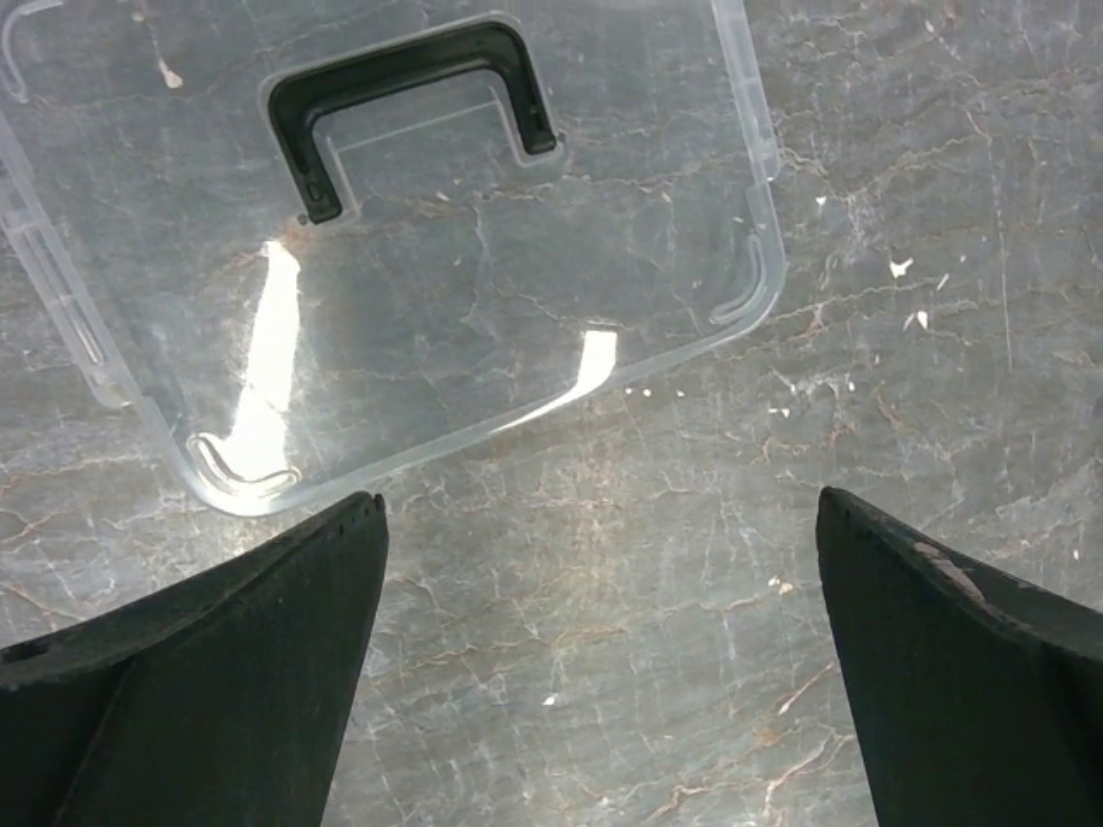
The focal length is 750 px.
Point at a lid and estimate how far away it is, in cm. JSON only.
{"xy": [390, 219], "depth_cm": 24.8}
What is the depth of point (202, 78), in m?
0.224
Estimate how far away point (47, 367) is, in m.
0.229
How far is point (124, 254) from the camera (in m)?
0.228
